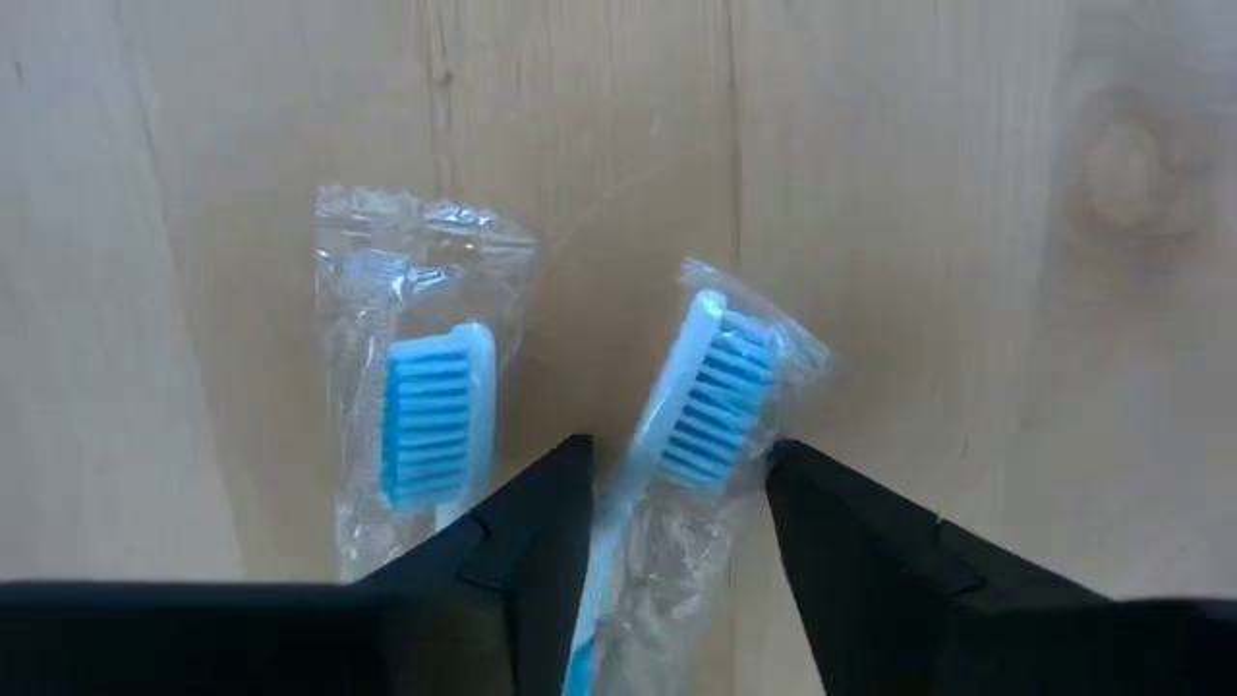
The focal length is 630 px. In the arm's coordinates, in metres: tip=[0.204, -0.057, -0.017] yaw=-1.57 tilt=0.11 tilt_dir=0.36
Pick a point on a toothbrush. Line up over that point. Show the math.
Toothbrush: at (439, 366)
Going straight down, the gripper lands at: (681, 463)
Offset right in the image ≈ -0.037 m
Offset up in the image ≈ 0.021 m
Image right, in the arm's axes = (cos(yaw), sin(yaw)) = (cos(-1.57), sin(-1.57)) = (0.001, -1.000)
Image up, in the arm's axes = (-sin(yaw), cos(yaw)) = (1.000, 0.001)
Move = offset right · image right + offset up · image up = -0.037 · (0.001, -1.000) + 0.021 · (1.000, 0.001) = (0.021, 0.037) m
Goal = tip + move = (0.204, -0.057) + (0.021, 0.037) = (0.225, -0.020) m
Length of the move = √(0.021² + 0.037²) = 0.043 m
Lined up before moving (within 0.02 m)? 0.043 ≥ 0.02, so no
